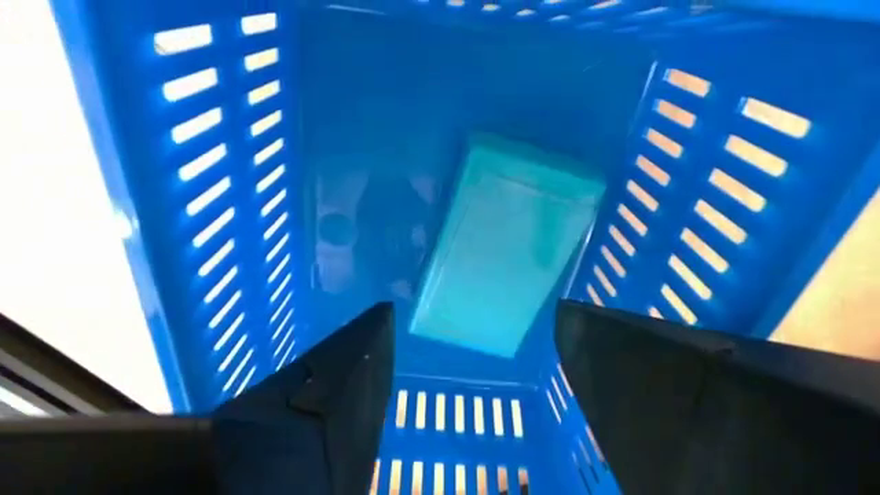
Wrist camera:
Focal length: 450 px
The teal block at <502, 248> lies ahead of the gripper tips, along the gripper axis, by 1.4 centimetres.
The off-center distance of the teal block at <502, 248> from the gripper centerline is 0.6 centimetres right.
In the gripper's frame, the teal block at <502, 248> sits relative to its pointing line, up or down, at 1.4 centimetres up.
